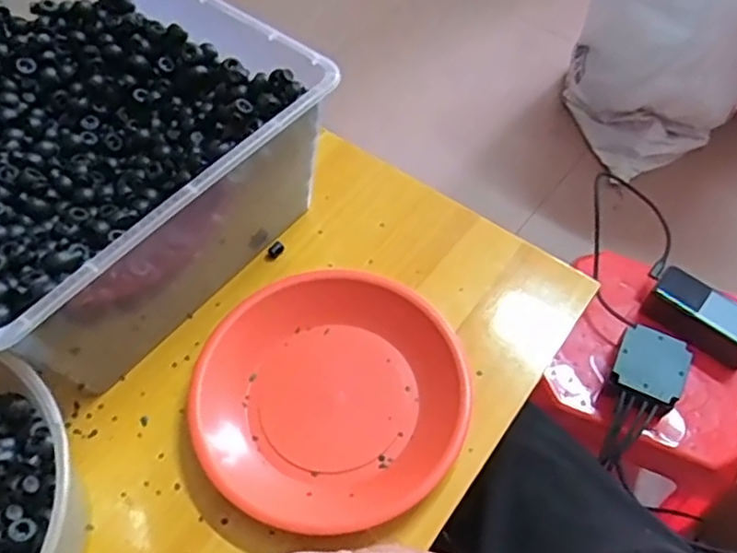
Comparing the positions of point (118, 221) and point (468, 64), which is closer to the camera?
point (118, 221)

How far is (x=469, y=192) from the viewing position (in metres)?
1.22

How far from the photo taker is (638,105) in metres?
1.19

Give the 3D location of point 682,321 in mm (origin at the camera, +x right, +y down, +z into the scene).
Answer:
(361, 51, 735)

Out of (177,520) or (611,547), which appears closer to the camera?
(177,520)

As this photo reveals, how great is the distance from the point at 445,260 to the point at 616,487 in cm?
25.3

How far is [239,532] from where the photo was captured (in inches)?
17.35

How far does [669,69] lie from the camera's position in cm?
108.8

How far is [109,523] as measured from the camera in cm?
44.4

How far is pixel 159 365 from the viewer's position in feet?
1.66

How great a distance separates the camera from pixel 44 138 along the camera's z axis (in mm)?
520

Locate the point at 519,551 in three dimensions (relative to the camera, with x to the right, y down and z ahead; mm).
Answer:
(122, 223, 523)

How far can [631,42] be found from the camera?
1078 millimetres

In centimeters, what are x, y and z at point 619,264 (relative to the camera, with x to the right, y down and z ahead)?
(31.1, -1.4, 79.4)

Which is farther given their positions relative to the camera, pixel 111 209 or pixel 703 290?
pixel 703 290

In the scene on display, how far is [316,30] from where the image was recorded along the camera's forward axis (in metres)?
1.65

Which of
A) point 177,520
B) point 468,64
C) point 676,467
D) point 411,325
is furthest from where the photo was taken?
point 468,64

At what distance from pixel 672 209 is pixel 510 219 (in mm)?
316

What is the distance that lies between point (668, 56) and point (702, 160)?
241mm

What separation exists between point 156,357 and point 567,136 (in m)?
0.95

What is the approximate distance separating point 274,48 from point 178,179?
12.4 cm

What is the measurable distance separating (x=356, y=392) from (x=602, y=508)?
0.796 ft

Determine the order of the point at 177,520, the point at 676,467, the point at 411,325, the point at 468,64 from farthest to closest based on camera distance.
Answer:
the point at 468,64 → the point at 676,467 → the point at 411,325 → the point at 177,520
